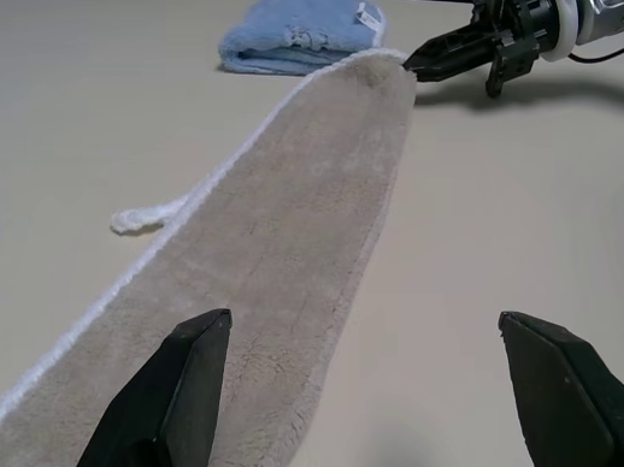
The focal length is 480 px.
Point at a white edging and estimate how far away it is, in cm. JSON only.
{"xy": [9, 401], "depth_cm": 20.4}
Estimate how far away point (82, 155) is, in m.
0.361
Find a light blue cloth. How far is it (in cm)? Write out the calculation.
Pixel: (292, 33)
Endpoints: (227, 33), (382, 33)
Size in pixels = 382 − 227 = 155 px
Real size ≈ 15.3 cm
Depth = focal length × real size / size in pixels = 480 × 15.3 / 155 = 47.4 cm
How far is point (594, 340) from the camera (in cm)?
23.0
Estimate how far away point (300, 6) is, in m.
0.485
